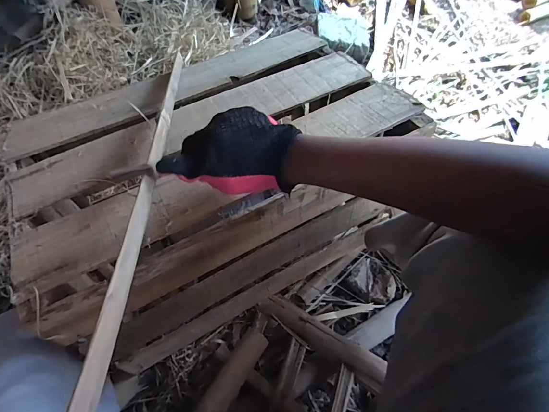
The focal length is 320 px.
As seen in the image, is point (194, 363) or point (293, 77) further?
point (194, 363)

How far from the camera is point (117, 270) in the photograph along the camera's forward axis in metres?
0.242

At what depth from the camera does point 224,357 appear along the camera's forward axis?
0.628m

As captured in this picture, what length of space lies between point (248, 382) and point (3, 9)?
5.076ft

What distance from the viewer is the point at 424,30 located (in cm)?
132.2

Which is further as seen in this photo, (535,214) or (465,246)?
(465,246)

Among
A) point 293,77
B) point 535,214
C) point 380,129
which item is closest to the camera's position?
point 535,214

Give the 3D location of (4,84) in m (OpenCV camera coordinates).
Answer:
(-0.715, -0.321, 0.797)

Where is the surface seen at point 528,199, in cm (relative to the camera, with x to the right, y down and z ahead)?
(19.6, -0.6, 25.3)

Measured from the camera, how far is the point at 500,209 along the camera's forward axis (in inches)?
10.76

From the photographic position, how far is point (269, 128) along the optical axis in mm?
342

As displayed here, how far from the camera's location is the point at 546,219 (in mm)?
246

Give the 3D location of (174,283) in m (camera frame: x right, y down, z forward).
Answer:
(-0.135, 0.104, 0.424)

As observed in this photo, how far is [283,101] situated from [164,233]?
0.289 meters

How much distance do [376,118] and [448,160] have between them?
21.9 cm

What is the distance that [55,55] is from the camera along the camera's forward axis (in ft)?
2.720

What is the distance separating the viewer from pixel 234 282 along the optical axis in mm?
532

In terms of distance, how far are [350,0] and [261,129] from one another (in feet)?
4.408

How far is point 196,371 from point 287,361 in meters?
0.188

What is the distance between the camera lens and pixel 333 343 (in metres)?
0.628

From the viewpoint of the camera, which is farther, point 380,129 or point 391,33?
point 391,33

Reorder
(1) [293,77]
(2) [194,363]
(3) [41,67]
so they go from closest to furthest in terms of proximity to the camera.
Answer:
(1) [293,77]
(2) [194,363]
(3) [41,67]

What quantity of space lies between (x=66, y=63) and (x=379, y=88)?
2.740 ft
